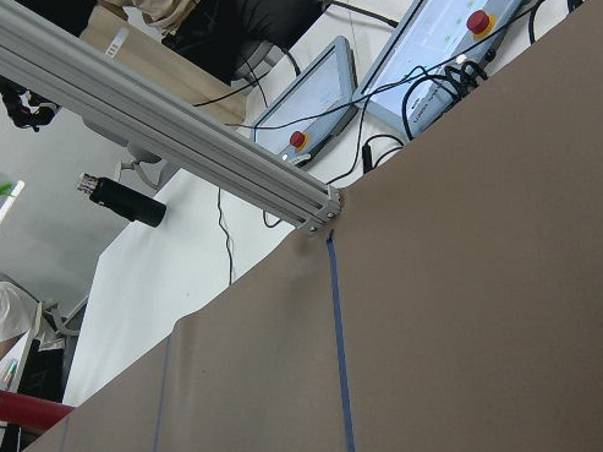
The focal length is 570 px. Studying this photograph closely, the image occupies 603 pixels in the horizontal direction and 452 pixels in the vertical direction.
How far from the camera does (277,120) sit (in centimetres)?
115.1

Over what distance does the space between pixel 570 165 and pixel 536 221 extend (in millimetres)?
54

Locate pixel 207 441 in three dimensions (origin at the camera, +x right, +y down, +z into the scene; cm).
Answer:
(-12.0, 27.4, 73.1)

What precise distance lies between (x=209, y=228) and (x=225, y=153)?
2.242ft

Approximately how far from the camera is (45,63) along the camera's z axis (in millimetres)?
525

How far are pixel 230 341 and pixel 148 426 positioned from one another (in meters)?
0.220

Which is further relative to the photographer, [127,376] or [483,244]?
[127,376]

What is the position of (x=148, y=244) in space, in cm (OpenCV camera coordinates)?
(-41.3, 4.9, 155.4)

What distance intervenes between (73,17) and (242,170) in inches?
30.24

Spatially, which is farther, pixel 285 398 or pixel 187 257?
pixel 187 257

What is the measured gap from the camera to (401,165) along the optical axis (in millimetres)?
641

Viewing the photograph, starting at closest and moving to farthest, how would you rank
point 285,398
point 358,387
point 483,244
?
point 483,244 < point 358,387 < point 285,398

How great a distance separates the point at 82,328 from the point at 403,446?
1421mm

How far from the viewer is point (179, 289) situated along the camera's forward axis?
1268mm

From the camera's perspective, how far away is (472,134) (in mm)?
571

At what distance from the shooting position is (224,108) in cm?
135.4

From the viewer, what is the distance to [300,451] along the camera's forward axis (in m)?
0.585

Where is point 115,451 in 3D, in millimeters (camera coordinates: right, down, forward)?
(-301, 366, 939)

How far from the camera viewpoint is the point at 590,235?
422 mm

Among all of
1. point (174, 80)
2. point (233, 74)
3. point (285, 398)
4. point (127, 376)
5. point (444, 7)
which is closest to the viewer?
point (285, 398)

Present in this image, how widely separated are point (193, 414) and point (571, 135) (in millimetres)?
595

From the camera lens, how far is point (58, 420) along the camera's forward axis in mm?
1345

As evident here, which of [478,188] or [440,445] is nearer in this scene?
[440,445]
